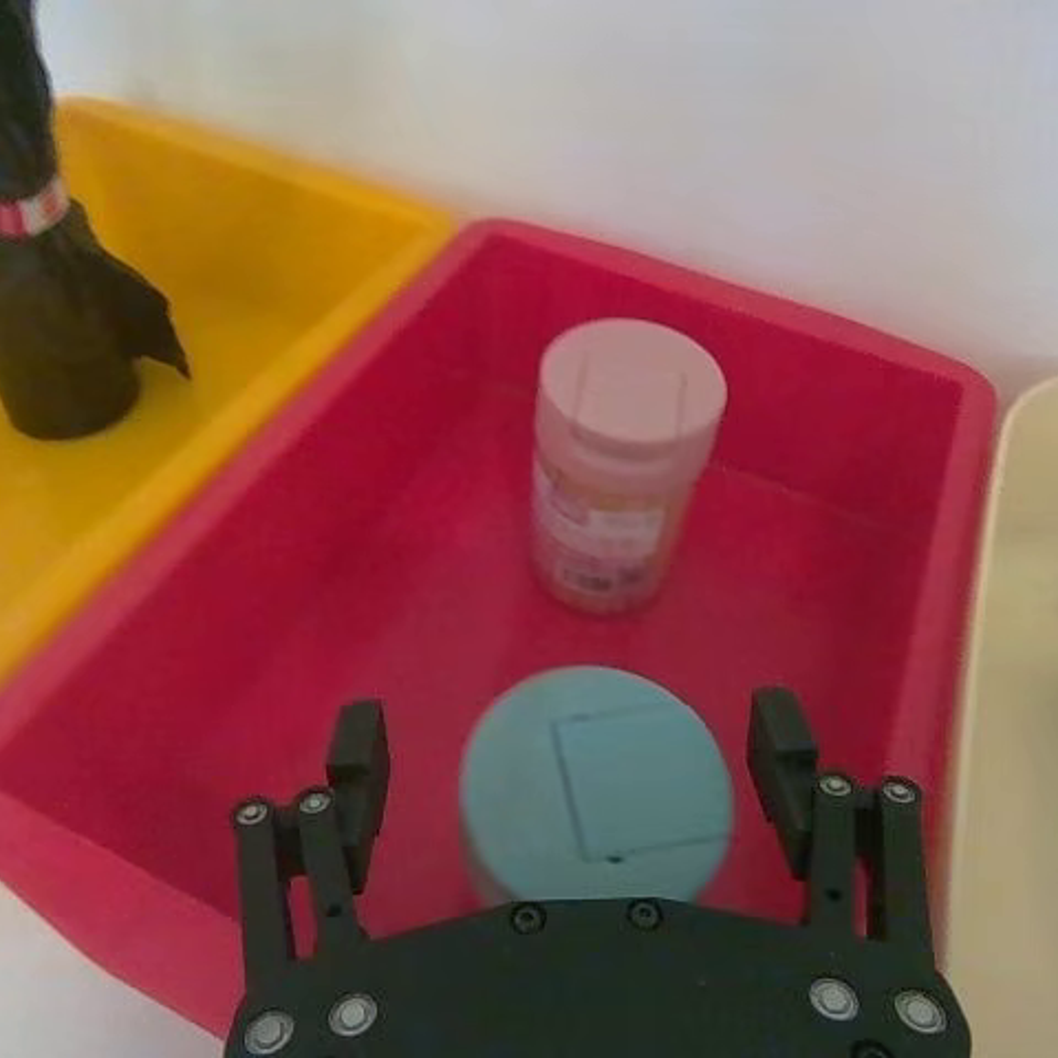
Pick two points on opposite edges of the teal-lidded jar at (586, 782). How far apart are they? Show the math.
Physical size: about 5.0 cm
Opposite edges: (459, 781), (730, 784)
Apparent size = sqrt((730 - 459)^2 + (784 - 781)^2) = 271 px
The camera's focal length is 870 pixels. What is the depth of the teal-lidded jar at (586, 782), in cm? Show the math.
Depth = focal length * physical size / apparent size = 870 * 5.0 / 271 = 16.1 cm
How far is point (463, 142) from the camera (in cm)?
32.3
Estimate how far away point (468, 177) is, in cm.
33.2
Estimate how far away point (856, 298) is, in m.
0.308
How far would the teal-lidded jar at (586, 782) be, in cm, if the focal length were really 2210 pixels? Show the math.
Depth = focal length * physical size / apparent size = 2210 * 5.0 / 271 = 40.8 cm
